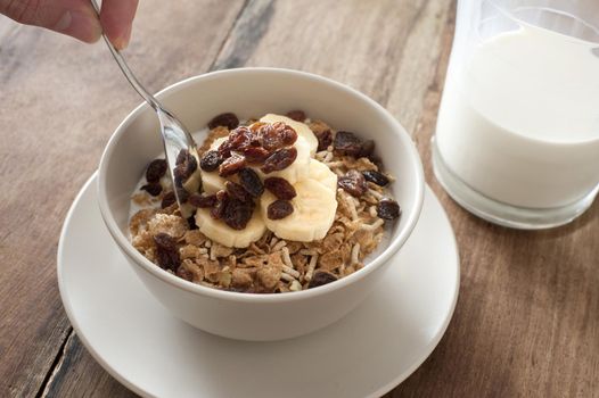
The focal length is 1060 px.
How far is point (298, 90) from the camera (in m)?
0.526
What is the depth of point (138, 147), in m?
0.496
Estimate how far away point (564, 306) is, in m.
0.516
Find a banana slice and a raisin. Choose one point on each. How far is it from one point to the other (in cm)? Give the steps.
Banana slice: pixel (304, 213), depth ≈ 46.1 cm
Raisin: pixel (276, 135), depth ≈ 47.3 cm
Difference across the image ≈ 3.7 cm
Depth difference = 47.3 - 46.1 = 1.2 cm
Total distance = √(difference across the image² + depth difference²) = √(3.7² + 1.2²) = 3.9 cm
